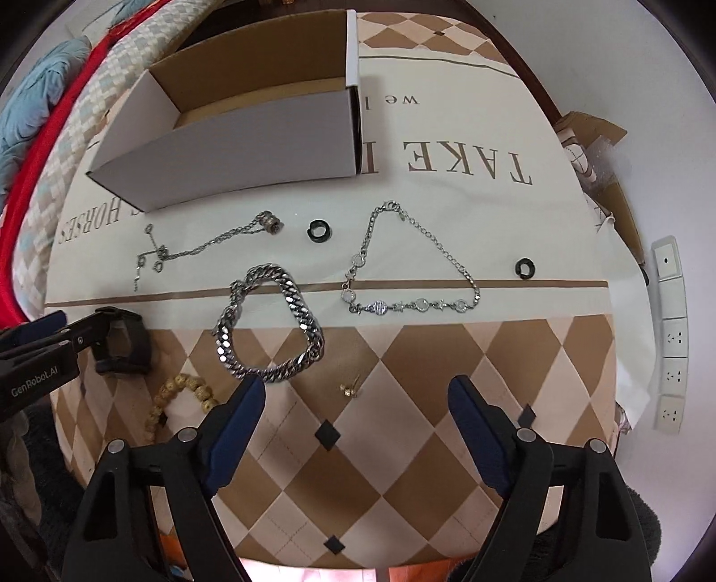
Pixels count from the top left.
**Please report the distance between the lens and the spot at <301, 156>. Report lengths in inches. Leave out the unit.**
5.4

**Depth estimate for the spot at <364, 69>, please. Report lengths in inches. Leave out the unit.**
7.0

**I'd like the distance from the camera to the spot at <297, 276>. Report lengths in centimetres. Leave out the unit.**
15.4

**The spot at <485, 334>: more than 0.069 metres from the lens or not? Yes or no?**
yes

